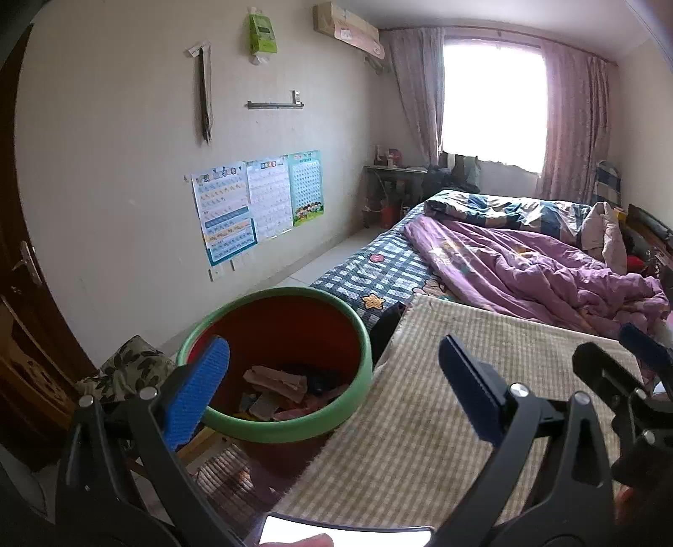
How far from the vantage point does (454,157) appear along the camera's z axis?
246.5 cm

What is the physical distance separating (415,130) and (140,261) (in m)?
2.806

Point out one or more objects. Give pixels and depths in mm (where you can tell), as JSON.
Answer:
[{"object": "checked cloth", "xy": [421, 429], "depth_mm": 235}, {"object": "purple quilt", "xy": [526, 269], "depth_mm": 896}, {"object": "patterned cushion", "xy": [126, 366], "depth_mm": 656}, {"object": "checked sheet", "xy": [379, 274], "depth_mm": 1165}, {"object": "dark door", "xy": [17, 295]}]

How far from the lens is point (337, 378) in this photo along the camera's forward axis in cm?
36.9

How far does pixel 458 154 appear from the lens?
244.4 cm

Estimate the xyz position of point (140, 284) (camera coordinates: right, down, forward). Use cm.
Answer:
(-105.0, 11.0, 110.6)

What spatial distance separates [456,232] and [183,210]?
1.617m

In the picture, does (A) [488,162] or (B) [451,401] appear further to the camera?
(A) [488,162]

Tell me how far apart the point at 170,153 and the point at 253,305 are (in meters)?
1.189

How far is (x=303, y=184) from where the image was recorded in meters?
2.003

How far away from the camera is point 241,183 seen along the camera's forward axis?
152.0cm

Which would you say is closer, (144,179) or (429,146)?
(144,179)

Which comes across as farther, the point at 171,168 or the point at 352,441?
the point at 171,168

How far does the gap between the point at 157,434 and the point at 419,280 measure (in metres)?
1.169

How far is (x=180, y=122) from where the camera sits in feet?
3.435

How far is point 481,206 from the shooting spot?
1.649 meters

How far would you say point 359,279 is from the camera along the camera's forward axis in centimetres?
111.9

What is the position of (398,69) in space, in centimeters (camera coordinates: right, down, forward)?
(72.0, -218.8, 225.4)
